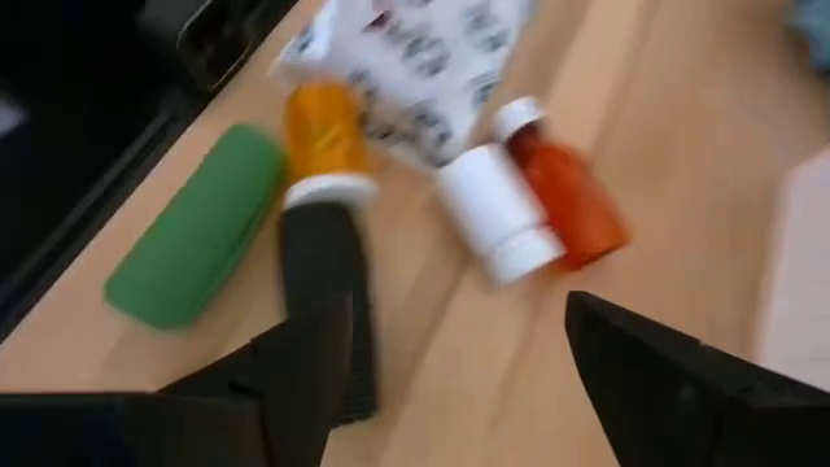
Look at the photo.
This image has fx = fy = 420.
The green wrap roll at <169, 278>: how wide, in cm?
Roughly 4.3 centimetres
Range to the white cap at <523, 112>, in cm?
Roughly 24.4 centimetres
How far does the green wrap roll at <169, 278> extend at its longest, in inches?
Roughly 4.0 inches
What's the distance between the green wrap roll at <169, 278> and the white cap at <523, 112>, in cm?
Roughly 20.3 centimetres
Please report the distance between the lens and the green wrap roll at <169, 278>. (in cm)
Roughly 18.8 centimetres
